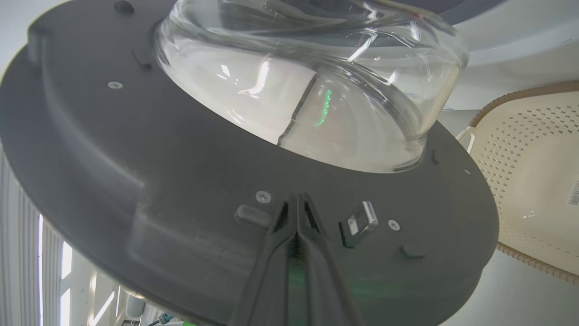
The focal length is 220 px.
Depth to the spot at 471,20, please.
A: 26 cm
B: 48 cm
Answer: A: 26 cm
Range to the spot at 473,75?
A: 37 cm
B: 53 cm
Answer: A: 37 cm
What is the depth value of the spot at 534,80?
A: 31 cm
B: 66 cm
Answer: A: 31 cm
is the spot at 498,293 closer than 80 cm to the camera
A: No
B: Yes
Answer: B: Yes
